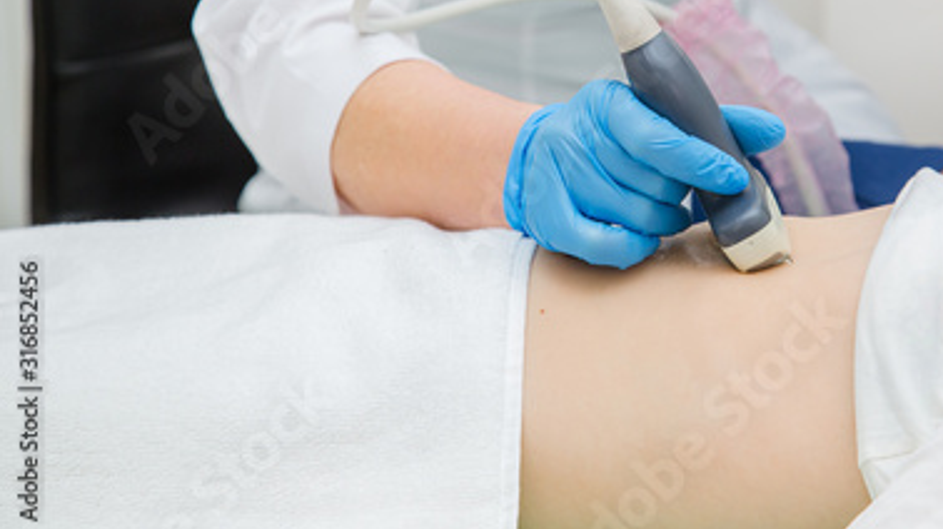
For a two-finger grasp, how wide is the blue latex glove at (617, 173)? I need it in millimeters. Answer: ~86 millimeters.
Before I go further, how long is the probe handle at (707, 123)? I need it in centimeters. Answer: ~11.4 centimeters.
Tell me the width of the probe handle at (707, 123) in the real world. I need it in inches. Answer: ~1.1 inches.
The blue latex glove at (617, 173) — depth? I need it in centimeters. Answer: ~80.7 centimeters.
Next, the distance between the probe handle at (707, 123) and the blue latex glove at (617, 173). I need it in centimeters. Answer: ~5.3 centimeters.
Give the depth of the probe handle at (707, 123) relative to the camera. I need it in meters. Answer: ~0.781 meters.
